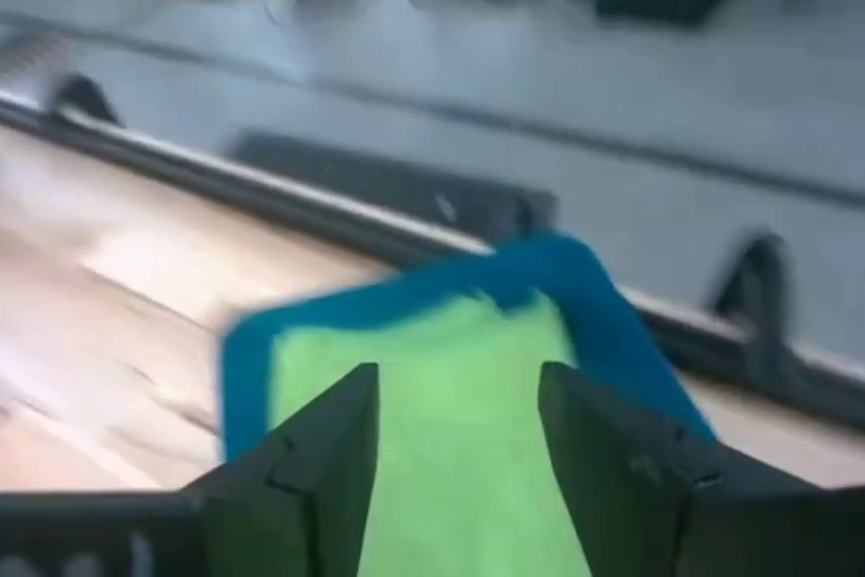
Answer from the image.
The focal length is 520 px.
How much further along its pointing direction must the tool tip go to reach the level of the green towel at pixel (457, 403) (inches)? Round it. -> 5 inches from the fingertips.
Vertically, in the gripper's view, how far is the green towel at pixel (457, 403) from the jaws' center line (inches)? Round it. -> Shift 3 inches down to line up.
